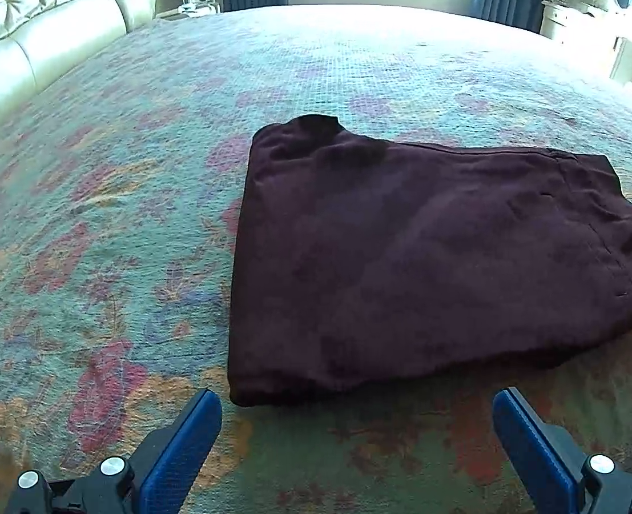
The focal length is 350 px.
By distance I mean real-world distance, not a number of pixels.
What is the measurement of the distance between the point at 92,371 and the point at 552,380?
26.9 centimetres

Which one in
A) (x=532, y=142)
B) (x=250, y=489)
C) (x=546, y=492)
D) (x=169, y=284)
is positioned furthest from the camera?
(x=532, y=142)

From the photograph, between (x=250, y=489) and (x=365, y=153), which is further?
(x=365, y=153)

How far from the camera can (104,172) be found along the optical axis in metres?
0.330

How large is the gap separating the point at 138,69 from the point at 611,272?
34.92 inches

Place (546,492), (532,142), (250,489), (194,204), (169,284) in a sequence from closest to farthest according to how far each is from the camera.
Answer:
(546,492), (250,489), (169,284), (194,204), (532,142)

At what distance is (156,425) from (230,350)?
59mm

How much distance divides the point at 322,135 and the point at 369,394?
196mm

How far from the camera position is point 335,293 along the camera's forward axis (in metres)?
0.172

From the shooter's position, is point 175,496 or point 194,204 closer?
point 175,496

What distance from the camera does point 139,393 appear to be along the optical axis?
0.537 feet

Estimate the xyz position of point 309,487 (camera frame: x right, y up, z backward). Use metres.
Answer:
(-0.005, -0.100, -0.130)

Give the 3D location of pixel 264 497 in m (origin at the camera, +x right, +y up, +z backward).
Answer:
(-0.026, -0.104, -0.127)

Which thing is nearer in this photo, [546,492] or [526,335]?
[546,492]

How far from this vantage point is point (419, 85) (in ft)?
1.480

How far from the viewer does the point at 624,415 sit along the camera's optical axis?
132 millimetres

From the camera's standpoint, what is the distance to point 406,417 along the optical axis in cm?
14.9

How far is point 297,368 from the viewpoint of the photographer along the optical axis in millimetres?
147

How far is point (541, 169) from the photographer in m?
0.243

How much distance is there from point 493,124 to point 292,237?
1.055 ft

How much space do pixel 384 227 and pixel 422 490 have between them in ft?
0.467

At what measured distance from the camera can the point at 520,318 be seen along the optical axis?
155 mm

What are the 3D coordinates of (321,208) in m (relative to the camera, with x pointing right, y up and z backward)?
(0.003, 0.029, -0.212)
